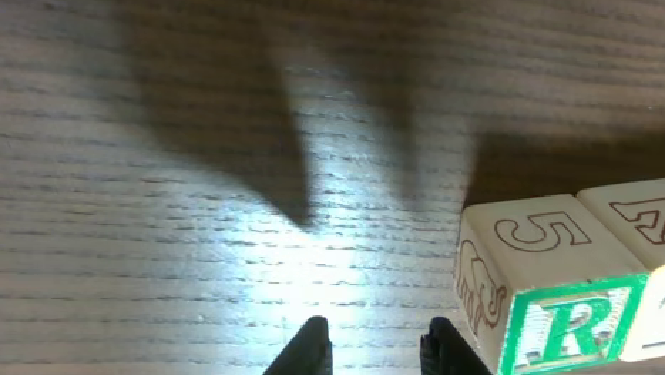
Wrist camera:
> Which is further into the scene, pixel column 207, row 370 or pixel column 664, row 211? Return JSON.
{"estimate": "pixel column 207, row 370"}
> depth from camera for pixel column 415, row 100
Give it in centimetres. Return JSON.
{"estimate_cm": 9.6}
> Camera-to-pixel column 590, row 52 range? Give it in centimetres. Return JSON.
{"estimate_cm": 9.4}
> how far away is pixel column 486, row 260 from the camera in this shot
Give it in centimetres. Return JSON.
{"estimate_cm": 9.8}
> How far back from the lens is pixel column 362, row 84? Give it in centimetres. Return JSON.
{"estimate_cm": 9.3}
